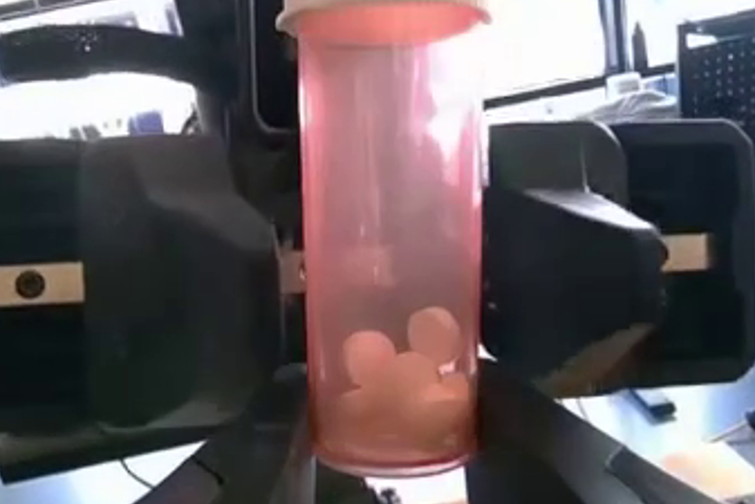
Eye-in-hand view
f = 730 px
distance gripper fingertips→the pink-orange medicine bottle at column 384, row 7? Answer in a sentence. The pink-orange medicine bottle at column 384, row 7 is located 54 mm from the end effector's fingertips.
